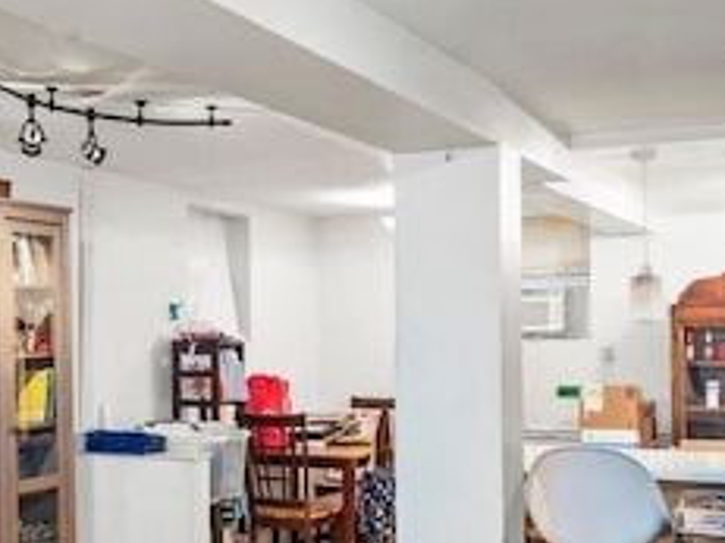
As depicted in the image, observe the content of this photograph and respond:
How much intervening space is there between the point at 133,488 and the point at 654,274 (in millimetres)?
4214

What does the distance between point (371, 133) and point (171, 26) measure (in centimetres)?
142

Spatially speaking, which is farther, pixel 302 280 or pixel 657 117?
pixel 302 280

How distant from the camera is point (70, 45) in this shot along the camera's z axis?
11.9ft

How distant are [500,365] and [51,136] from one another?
7.45ft

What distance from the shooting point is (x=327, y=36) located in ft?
9.66

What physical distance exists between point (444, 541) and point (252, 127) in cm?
192

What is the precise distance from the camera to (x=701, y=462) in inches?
215

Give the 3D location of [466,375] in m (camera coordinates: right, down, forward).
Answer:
(0.33, 0.35, 4.19)

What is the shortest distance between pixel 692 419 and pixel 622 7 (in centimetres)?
578

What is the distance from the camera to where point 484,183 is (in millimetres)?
4250

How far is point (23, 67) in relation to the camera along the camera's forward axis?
153 inches

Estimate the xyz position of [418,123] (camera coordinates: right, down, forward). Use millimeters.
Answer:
(157, -437, 3779)

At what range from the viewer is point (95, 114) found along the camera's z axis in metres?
4.59

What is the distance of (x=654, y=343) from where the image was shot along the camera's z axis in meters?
8.99

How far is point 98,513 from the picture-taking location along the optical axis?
5932 mm

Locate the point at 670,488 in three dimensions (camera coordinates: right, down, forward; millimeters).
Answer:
(1253, 905, 5348)

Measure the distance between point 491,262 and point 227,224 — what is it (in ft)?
13.5

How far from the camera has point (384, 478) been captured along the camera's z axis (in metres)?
7.60
